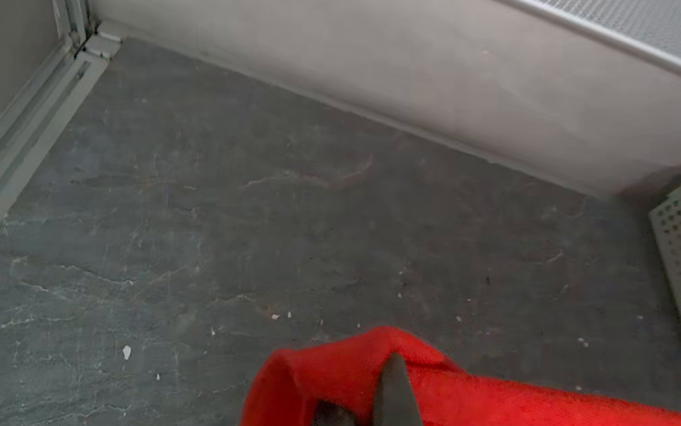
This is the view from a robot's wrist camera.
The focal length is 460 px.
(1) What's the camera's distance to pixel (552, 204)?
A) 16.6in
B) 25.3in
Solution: B
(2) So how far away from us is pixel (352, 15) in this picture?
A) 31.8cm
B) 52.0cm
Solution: B
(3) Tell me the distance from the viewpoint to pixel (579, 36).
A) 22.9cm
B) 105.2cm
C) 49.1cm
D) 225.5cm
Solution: C
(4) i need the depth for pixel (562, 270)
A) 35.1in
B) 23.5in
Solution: B
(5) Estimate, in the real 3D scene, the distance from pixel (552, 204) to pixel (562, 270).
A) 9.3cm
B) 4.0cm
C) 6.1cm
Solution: A
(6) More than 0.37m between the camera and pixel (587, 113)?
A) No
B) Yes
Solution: B
